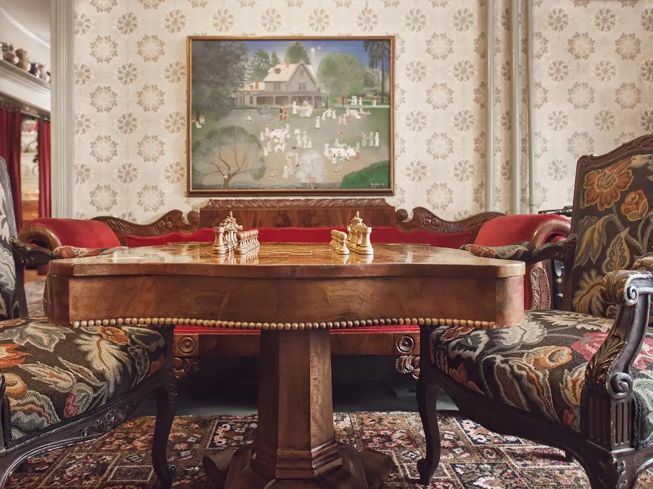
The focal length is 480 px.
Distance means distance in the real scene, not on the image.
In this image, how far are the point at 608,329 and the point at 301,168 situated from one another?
2344mm

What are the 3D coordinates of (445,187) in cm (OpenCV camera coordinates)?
(84, -40, 343)

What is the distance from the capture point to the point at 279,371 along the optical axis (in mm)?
1310

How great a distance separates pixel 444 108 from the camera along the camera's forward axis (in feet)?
11.2

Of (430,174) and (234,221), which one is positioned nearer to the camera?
(234,221)

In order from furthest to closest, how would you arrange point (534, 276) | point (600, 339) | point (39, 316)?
point (534, 276) → point (39, 316) → point (600, 339)

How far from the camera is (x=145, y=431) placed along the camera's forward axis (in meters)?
2.09

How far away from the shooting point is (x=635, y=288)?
3.21 feet

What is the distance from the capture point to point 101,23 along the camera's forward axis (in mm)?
3235

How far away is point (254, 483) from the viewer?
1.35 metres

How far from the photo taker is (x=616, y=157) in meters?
1.79

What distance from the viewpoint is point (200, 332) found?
2.34 m

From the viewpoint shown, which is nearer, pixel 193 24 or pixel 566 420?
pixel 566 420

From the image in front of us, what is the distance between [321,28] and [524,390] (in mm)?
2942

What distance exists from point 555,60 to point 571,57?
4.4 inches

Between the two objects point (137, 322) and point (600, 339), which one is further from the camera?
point (600, 339)

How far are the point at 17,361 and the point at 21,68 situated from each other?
7776mm

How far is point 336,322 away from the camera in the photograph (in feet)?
3.15

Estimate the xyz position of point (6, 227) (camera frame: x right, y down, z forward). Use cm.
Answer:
(-115, -6, 168)

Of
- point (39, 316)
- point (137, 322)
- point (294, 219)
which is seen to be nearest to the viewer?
point (137, 322)

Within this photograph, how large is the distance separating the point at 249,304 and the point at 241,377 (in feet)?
6.40

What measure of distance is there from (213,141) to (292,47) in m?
0.85

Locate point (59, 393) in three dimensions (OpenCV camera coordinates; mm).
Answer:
(-580, 325, 1021)
